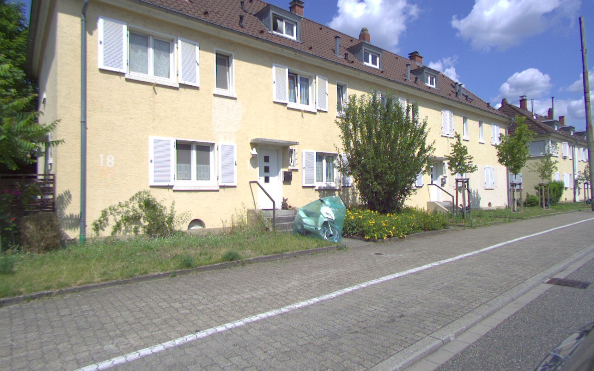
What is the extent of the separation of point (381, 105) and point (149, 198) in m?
8.47

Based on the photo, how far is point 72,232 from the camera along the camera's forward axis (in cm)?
828

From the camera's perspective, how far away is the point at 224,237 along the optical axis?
9.13 meters

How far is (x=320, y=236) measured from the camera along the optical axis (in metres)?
9.86

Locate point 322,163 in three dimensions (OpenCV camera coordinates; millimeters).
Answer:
(1002, -869, 14162)

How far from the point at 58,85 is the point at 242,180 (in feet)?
18.3

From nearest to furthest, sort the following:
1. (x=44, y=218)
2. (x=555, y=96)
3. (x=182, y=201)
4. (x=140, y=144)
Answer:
(x=44, y=218) < (x=140, y=144) < (x=182, y=201) < (x=555, y=96)

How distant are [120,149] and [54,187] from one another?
1.75 m

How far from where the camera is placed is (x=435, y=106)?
19.5 m

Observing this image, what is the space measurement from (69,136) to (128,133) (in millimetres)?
1370

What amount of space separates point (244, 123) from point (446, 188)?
13327 millimetres

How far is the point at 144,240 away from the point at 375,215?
6663mm

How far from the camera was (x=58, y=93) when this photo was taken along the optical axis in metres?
8.13

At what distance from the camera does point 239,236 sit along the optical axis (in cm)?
902

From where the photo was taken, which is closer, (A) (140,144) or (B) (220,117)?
(A) (140,144)

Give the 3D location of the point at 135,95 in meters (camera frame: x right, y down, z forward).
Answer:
(-4.40, -2.36, 9.30)

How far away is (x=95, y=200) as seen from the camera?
338 inches

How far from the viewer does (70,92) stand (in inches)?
327

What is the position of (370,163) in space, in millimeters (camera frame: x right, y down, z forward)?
(2234, -647, 10884)

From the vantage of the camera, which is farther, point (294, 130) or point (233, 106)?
point (294, 130)

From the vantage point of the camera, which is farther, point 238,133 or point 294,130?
point 294,130

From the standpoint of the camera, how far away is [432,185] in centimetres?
1906

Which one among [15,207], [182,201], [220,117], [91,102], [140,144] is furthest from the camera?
[220,117]
